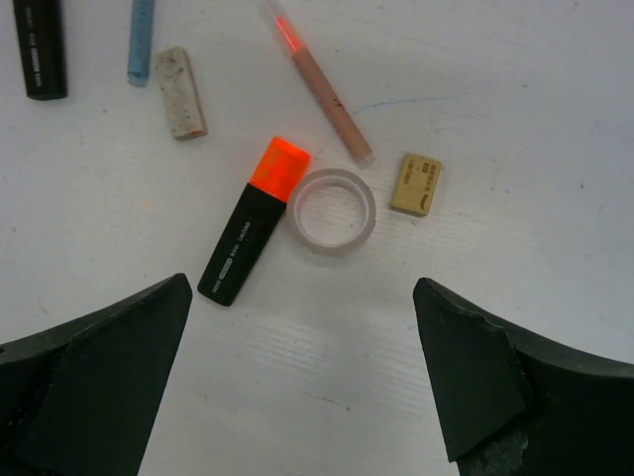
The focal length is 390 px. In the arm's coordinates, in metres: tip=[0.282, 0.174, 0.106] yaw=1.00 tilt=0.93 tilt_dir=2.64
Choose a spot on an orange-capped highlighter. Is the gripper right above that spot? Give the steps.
Orange-capped highlighter: pixel (253, 223)
Spot straight below the gripper: (320, 277)
Gap right in the picture ≈ -0.038 m
Gap up in the picture ≈ 0.031 m
Picture right, in the arm's axes = (cos(yaw), sin(yaw)) = (cos(1.00), sin(1.00)) = (0.540, 0.841)
Picture up, in the arm's axes = (-sin(yaw), cos(yaw)) = (-0.841, 0.540)
Move = gap right × picture right + gap up × picture up = -0.038 × (0.540, 0.841) + 0.031 × (-0.841, 0.540) = (-0.047, -0.015) m
Goal = tip + move = (0.282, 0.174) + (-0.047, -0.015) = (0.235, 0.159) m
Length of the move = √((-0.047)² + (-0.015)²) = 0.049 m
Lined up (within 0.02 m)? 0.049 ≥ 0.02, so no
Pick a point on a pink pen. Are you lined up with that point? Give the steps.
Pink pen: pixel (319, 88)
Spot straight below the gripper: (320, 277)
Gap right in the picture ≈ 0.000 m
Gap up in the picture ≈ 0.113 m
Picture right, in the arm's axes = (cos(yaw), sin(yaw)) = (cos(1.00), sin(1.00)) = (0.540, 0.841)
Picture up, in the arm's axes = (-sin(yaw), cos(yaw)) = (-0.841, 0.540)
Move = gap right × picture right + gap up × picture up = 0.000 × (0.540, 0.841) + 0.113 × (-0.841, 0.540) = (-0.095, 0.061) m
Goal = tip + move = (0.282, 0.174) + (-0.095, 0.061) = (0.187, 0.235) m
Length of the move = √((-0.095)² + 0.061²) = 0.113 m
Lined up (within 0.02 m)? 0.113 ≥ 0.02, so no
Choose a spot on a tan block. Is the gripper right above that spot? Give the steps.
Tan block: pixel (416, 182)
Spot straight below the gripper: (320, 277)
Gap right in the picture ≈ 0.056 m
Gap up in the picture ≈ 0.055 m
Picture right, in the arm's axes = (cos(yaw), sin(yaw)) = (cos(1.00), sin(1.00)) = (0.540, 0.841)
Picture up, in the arm's axes = (-sin(yaw), cos(yaw)) = (-0.841, 0.540)
Move = gap right × picture right + gap up × picture up = 0.056 × (0.540, 0.841) + 0.055 × (-0.841, 0.540) = (-0.016, 0.077) m
Goal = tip + move = (0.282, 0.174) + (-0.016, 0.077) = (0.266, 0.251) m
Length of the move = √((-0.016)² + 0.077²) = 0.079 m
Lined up (within 0.02 m)? 0.079 ≥ 0.02, so no
